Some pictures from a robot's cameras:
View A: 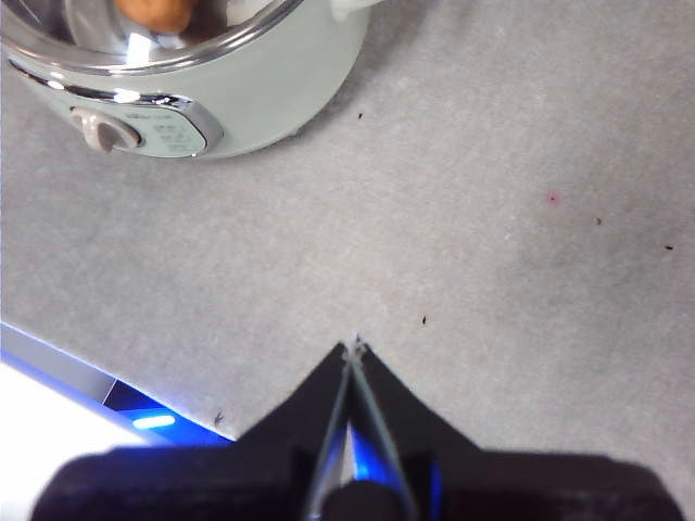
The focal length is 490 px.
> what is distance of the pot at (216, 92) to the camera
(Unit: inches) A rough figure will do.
11
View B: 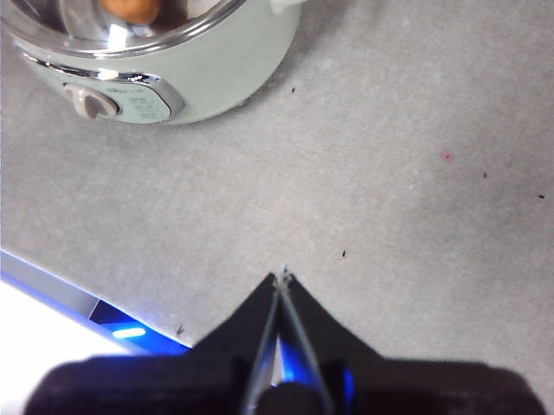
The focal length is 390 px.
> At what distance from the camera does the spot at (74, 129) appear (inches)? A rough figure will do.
15
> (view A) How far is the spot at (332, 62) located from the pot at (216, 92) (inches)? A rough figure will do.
3
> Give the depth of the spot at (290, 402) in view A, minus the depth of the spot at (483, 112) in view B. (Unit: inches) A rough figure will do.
-11
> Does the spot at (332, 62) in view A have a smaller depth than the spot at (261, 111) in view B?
yes
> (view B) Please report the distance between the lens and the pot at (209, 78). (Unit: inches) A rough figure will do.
12
